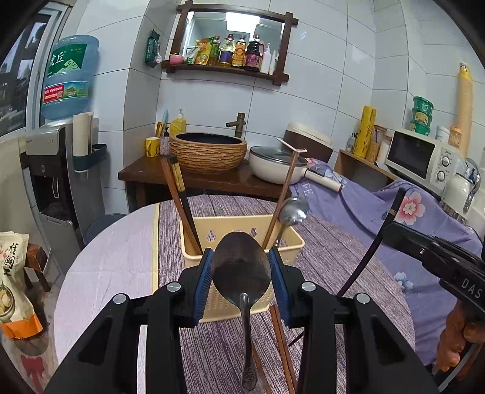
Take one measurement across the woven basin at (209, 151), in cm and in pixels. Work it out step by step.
True size ≈ 34.0 cm
Edge pixels: (170, 151), (245, 155)
Apparent size = √((245 - 170)² + (155 - 151)²) = 75 px
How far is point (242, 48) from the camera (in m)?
0.775
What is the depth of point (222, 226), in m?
0.242
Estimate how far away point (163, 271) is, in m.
0.314
